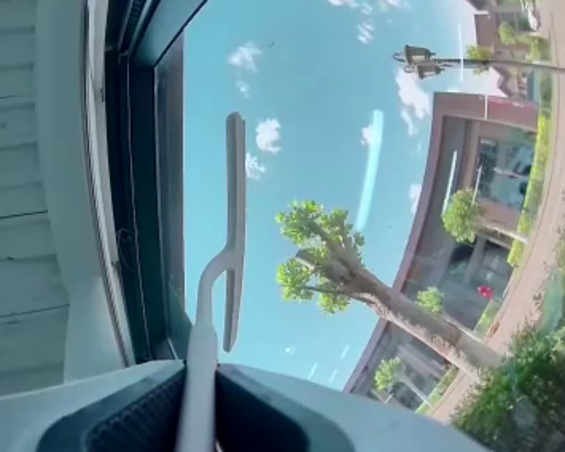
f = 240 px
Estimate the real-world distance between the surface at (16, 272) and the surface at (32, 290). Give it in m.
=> 0.160m
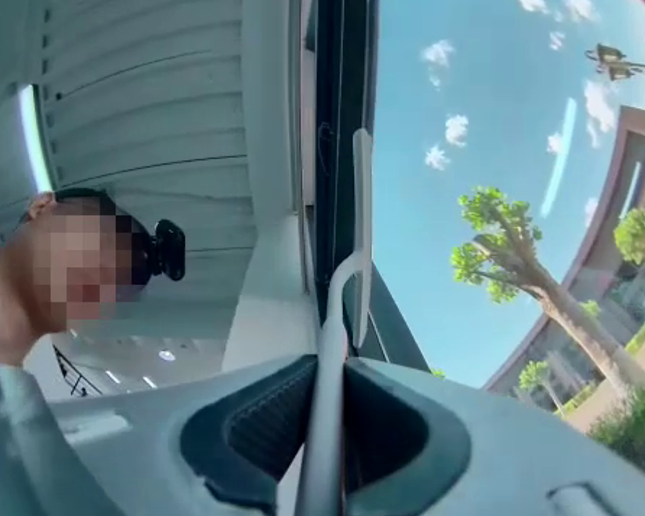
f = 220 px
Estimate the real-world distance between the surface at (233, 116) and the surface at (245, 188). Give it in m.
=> 0.475m
